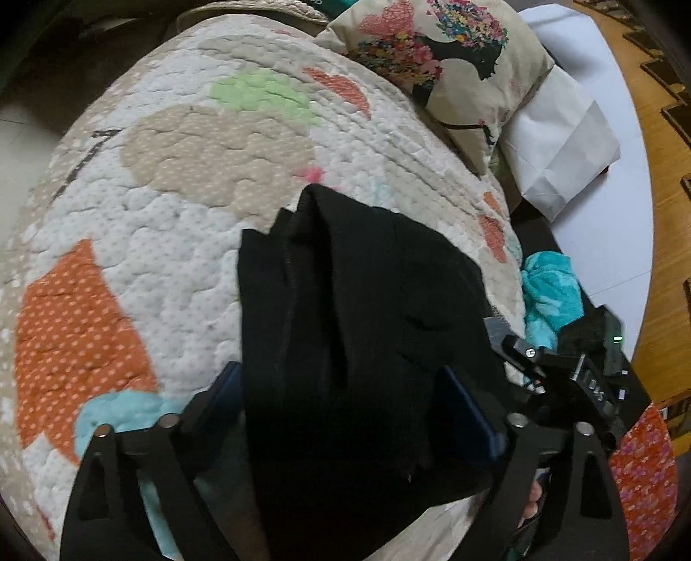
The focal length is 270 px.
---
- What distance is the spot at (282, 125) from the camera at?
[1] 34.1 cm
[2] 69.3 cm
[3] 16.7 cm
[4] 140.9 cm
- 3
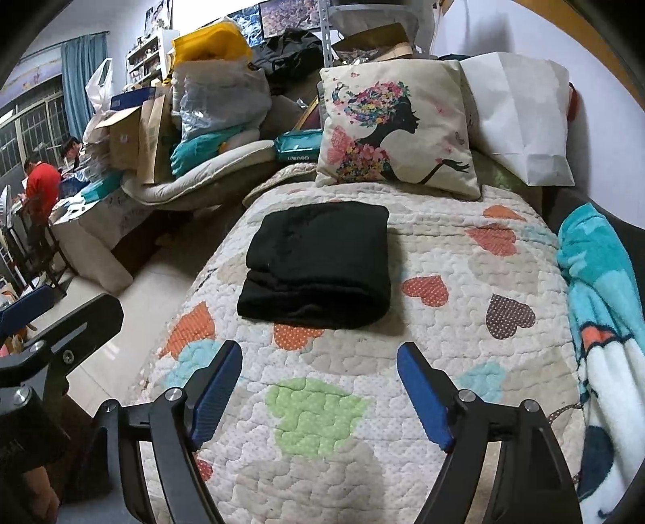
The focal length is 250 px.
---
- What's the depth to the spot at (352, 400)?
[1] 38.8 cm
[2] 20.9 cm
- 2
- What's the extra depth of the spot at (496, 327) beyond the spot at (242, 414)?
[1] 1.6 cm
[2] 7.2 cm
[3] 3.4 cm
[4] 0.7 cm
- 3
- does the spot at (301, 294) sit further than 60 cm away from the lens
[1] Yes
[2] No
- 2
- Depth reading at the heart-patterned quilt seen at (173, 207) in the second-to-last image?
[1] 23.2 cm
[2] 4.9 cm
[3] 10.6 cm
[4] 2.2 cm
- 3
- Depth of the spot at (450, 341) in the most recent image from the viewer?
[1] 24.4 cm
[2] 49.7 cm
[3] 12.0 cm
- 1
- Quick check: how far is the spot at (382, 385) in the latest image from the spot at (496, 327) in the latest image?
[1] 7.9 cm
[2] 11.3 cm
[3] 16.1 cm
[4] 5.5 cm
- 3
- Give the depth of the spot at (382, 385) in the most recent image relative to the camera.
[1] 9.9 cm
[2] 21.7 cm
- 2
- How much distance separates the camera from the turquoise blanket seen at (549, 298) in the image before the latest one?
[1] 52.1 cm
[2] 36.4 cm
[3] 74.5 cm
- 2
